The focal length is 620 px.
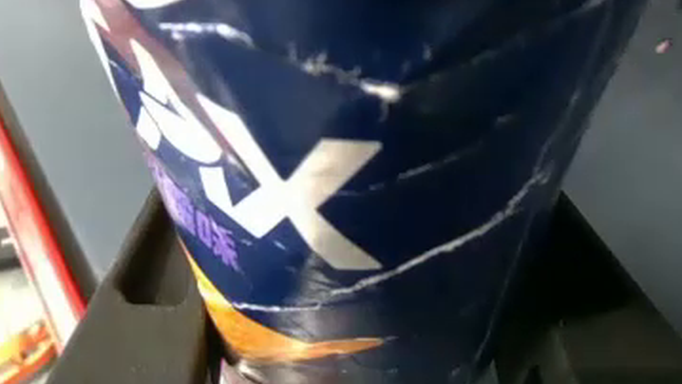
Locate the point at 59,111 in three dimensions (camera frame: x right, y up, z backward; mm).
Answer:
(-164, 47, -353)

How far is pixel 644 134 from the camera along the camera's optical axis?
0.334 metres

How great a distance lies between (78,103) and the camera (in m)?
0.356

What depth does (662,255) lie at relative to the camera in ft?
0.949

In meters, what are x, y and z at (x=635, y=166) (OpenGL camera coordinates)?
(0.147, 0.014, -0.321)

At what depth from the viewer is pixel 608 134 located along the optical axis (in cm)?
33.4

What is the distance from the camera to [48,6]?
421mm

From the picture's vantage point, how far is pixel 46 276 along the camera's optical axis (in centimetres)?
28.4

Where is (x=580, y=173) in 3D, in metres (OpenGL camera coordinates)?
(0.118, 0.010, -0.316)

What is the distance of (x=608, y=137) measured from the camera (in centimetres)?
33.3

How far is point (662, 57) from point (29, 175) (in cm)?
33.6

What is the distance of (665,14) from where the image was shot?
318mm

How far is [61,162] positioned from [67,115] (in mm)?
38

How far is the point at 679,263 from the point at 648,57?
114 mm

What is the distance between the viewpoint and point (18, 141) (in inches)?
13.29
